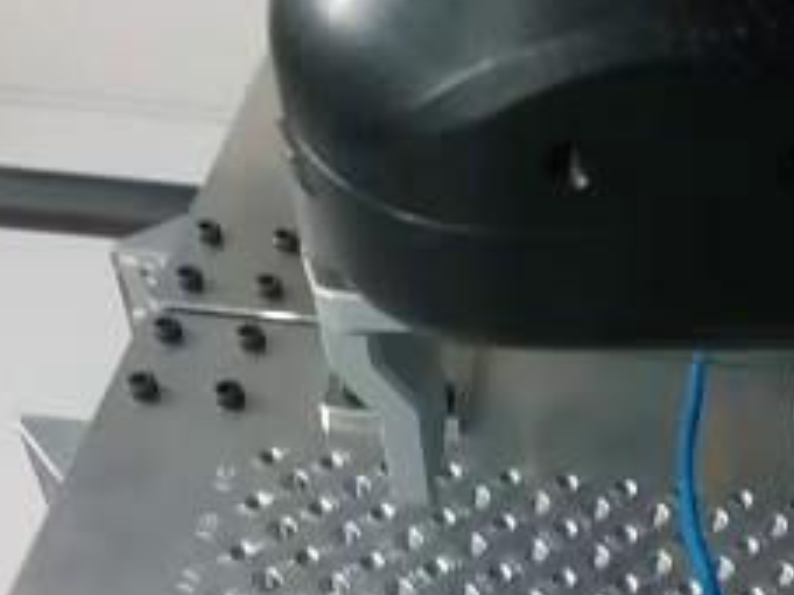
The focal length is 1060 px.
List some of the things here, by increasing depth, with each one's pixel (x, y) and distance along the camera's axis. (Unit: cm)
- black screw: [229, 393]; 36.7 cm
- black screw: [141, 386]; 36.8 cm
- metal bracket: [50, 442]; 37.0 cm
- metal bracket: [138, 264]; 45.2 cm

